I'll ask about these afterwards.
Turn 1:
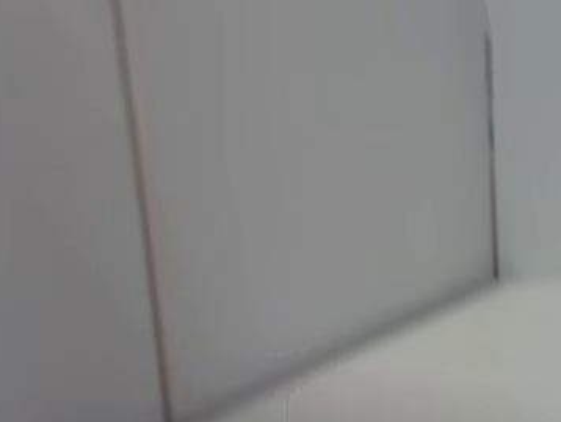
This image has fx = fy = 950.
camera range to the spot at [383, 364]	618 mm
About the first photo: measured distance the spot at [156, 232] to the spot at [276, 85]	129 mm
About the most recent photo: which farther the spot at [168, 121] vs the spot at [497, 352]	the spot at [497, 352]
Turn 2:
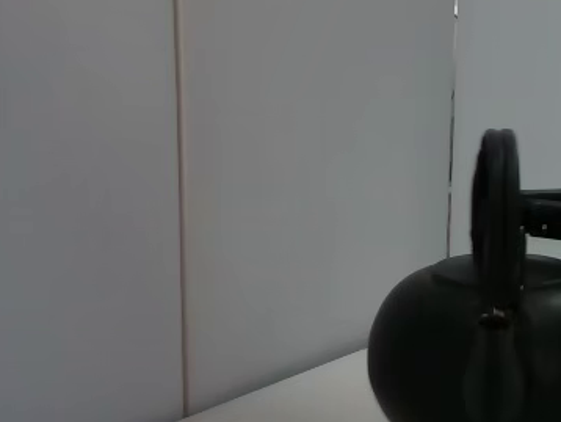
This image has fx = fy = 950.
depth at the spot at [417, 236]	920 mm
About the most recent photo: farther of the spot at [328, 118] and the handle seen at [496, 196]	the spot at [328, 118]
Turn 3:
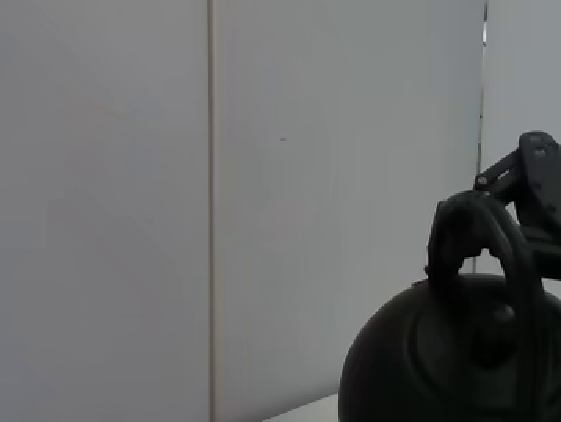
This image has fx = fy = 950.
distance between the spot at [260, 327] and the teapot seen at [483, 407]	351 mm
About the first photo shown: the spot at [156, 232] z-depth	519 mm
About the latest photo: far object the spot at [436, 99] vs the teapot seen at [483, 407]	the spot at [436, 99]
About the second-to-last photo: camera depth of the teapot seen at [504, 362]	379 mm
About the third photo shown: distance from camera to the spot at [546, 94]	915 mm
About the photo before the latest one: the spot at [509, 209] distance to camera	377 mm
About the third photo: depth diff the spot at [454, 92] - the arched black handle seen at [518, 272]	543 mm
